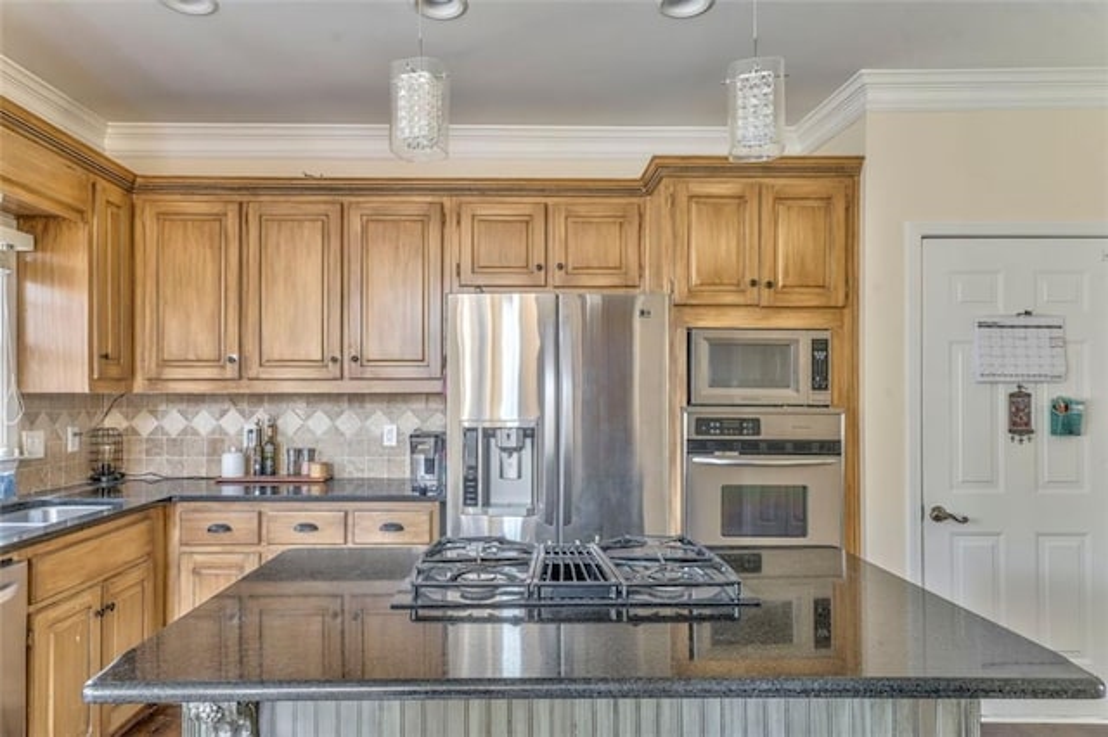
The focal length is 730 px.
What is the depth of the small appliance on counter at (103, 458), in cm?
360.4
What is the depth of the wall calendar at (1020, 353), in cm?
309.0
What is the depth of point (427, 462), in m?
3.396
